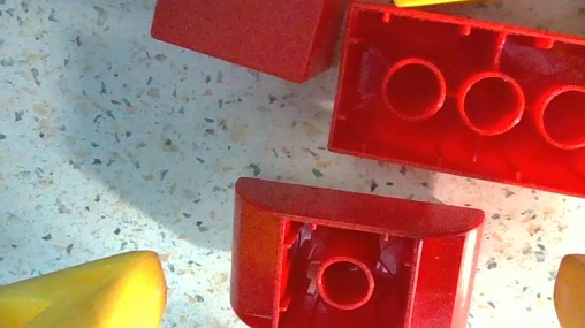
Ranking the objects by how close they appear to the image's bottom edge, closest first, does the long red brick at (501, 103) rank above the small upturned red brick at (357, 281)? no
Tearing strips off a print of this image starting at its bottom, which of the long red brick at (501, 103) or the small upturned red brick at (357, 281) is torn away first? the small upturned red brick
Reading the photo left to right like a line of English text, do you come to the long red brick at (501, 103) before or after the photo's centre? after
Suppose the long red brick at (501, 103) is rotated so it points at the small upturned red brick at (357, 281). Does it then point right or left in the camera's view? left
